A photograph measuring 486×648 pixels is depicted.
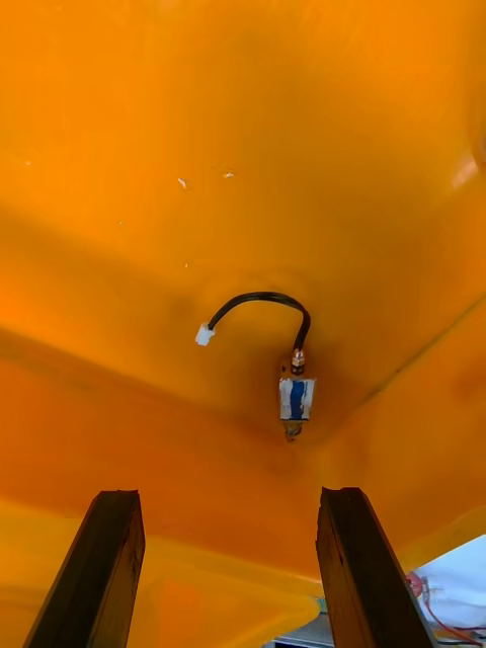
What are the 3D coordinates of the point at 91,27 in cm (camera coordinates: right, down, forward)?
(-3.8, -7.7, 10.5)

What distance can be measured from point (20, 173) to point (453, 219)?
0.15 meters

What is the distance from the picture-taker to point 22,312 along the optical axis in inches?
6.30

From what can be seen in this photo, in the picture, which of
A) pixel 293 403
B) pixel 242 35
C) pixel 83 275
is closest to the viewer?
pixel 242 35

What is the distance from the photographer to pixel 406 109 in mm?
120

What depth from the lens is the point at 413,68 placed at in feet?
0.37

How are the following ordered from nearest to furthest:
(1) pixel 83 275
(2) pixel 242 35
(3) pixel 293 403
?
1. (2) pixel 242 35
2. (1) pixel 83 275
3. (3) pixel 293 403

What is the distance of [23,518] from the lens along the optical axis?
0.424 feet

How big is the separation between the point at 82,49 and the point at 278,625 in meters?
0.25

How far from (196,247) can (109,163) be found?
0.04 metres

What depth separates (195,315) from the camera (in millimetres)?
163

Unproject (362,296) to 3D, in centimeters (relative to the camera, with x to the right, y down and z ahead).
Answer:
(5.2, -0.7, 16.0)

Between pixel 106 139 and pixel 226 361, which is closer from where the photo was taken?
pixel 106 139

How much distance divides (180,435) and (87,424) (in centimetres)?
4.2

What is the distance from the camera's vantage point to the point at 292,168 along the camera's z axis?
129 mm

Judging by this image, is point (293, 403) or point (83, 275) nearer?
point (83, 275)

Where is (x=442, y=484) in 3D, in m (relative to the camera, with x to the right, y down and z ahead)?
(0.079, 0.064, 0.149)

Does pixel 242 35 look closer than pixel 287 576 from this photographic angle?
Yes

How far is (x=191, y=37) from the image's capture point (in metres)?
0.11

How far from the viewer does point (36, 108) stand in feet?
0.38

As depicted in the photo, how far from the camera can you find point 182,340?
0.561ft

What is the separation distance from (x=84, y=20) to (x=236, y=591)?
0.696 ft

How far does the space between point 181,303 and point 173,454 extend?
0.217 ft
